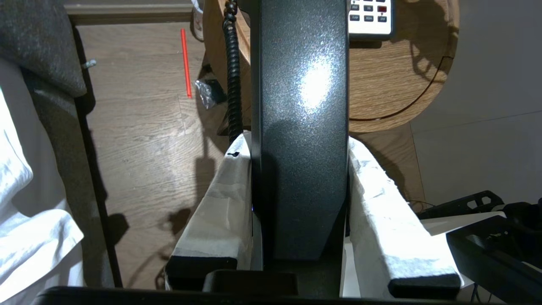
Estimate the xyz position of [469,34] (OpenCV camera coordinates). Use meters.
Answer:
(0.614, -0.378, 0.844)

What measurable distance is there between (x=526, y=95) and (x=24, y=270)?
1.10m

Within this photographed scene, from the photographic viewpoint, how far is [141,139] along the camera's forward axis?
2.751 feet

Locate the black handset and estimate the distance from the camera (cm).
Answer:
(300, 84), 8.9 cm

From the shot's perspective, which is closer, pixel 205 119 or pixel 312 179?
pixel 312 179

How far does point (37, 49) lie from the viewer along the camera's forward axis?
0.46 m

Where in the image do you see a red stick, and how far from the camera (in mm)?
(186,64), 901 mm

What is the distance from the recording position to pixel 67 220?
344 mm

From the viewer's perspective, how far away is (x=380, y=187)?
0.08m

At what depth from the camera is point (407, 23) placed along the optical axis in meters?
0.45

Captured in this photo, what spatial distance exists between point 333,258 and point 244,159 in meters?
0.04

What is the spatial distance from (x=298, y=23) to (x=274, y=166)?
0.05 m

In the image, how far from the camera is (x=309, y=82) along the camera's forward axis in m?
0.09

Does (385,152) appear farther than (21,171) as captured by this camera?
Yes

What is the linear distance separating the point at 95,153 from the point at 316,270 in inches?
34.74

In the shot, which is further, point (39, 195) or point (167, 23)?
point (167, 23)

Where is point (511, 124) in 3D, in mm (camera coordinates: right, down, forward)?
(696, -93, 791)

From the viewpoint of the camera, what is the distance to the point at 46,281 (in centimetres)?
38.1

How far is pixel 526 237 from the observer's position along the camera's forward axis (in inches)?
12.05
